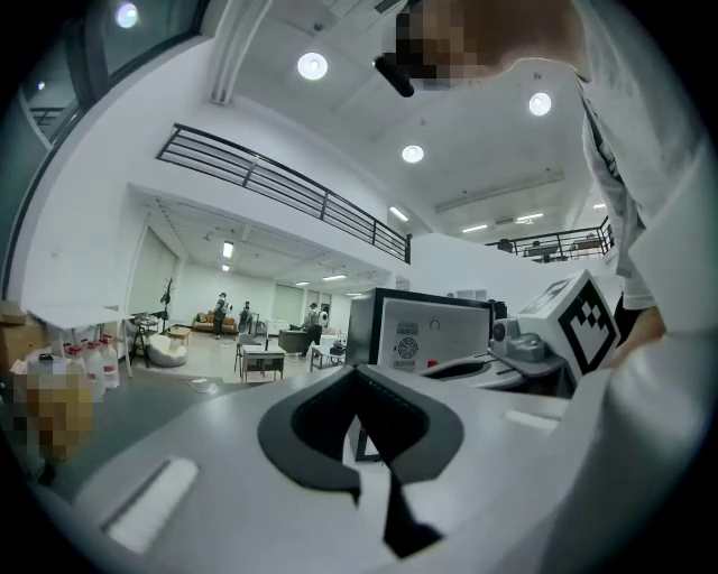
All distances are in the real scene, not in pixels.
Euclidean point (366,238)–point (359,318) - 3.81 metres
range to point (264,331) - 6.02 metres
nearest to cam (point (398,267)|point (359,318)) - point (359,318)
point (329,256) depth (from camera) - 3.83 metres
